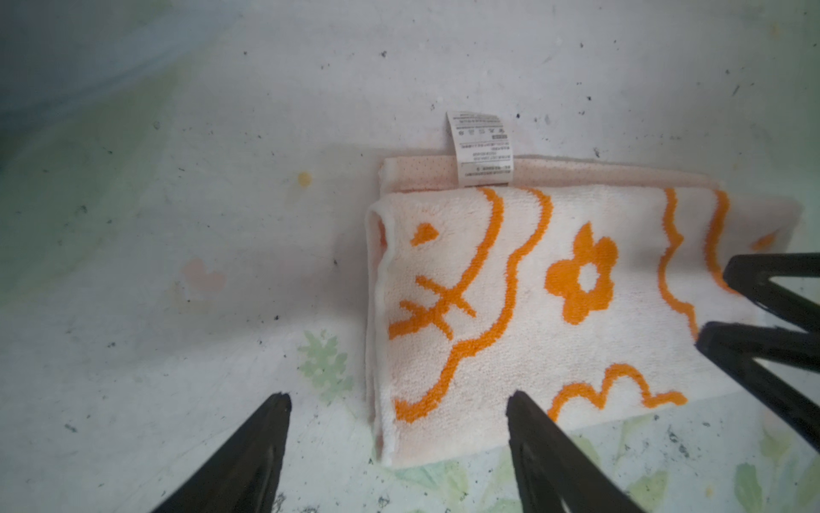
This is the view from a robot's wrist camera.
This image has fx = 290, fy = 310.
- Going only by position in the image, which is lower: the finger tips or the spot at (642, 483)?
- In the image, the spot at (642, 483) appears lower than the finger tips.
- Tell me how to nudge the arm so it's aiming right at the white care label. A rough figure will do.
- Translate 0.04 m right and 0.07 m up.
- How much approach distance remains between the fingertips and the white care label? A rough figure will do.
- About 0.09 m, forward only.
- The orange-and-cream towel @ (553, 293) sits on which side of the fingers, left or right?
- I'm going with right.
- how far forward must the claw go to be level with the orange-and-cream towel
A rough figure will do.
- About 0.06 m along the axis.
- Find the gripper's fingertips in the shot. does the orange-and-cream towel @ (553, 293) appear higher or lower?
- The orange-and-cream towel @ (553, 293) is higher in the shot.
